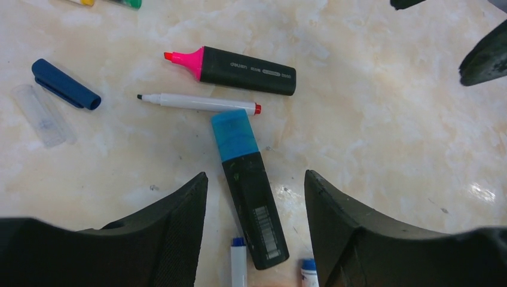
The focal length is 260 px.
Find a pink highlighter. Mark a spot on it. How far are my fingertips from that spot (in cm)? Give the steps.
Where the fingertips would meet: pixel (257, 177), depth ~ 14.9 cm
Pink highlighter: pixel (219, 67), depth ~ 18.5 cm
Ahead = object depth - fingertip depth = 18.5 - 14.9 = 3.6 cm
Right of the fingertips ~ -2.8 cm
Down from the fingertips ~ -7.4 cm
Total distance = sqrt(ahead**2 + right**2 + down**2) = sqrt(3.6**2 + (-2.8)**2 + (-7.4)**2) = 8.7 cm
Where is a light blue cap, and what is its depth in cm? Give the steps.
Pixel: (235, 137)
Edges: (227, 112), (240, 156)
Span in pixels = sqrt((240 - 227)**2 + (156 - 112)**2) = 46 px
Physical span ~ 3.2 cm
Depth = focal length * physical span / span in pixels = 260 * 3.2 / 46 = 18.1 cm
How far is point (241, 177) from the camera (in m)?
0.168
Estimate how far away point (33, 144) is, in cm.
15.7
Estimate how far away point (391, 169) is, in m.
0.218
